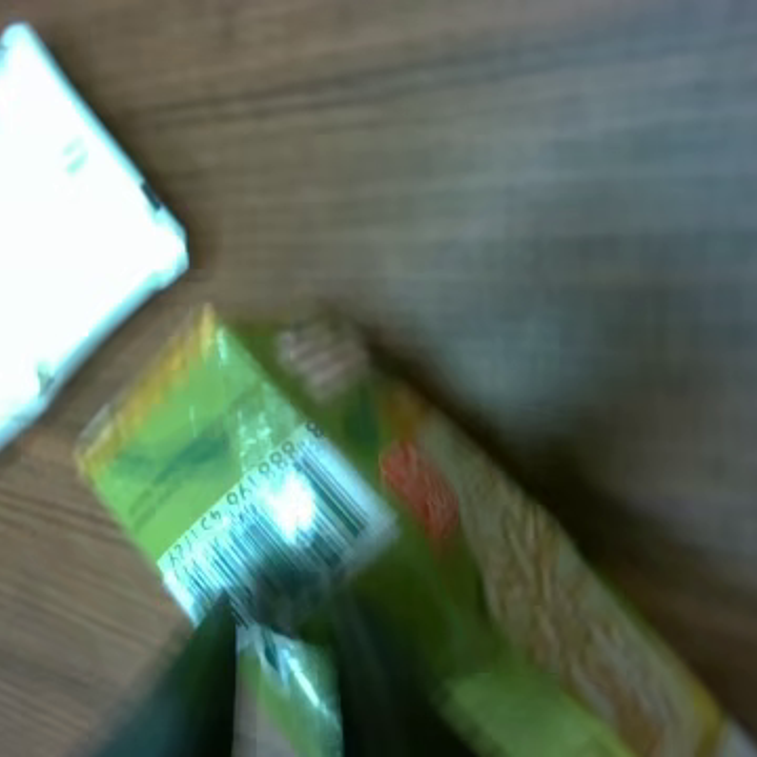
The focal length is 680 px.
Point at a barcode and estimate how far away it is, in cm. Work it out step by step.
Position in the image: (297, 524)
Edges: (228, 494), (323, 598)
Size in pixels = sqrt((323 - 228)^2 + (598 - 494)^2) = 141 px
Physical size: about 2.0 cm
Depth = focal length * physical size / size in pixels = 680 * 2.0 / 141 = 9.6 cm
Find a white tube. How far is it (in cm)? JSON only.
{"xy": [17, 240], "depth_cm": 16.0}
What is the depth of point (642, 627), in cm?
12.2
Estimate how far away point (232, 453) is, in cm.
10.1
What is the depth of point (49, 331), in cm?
16.2
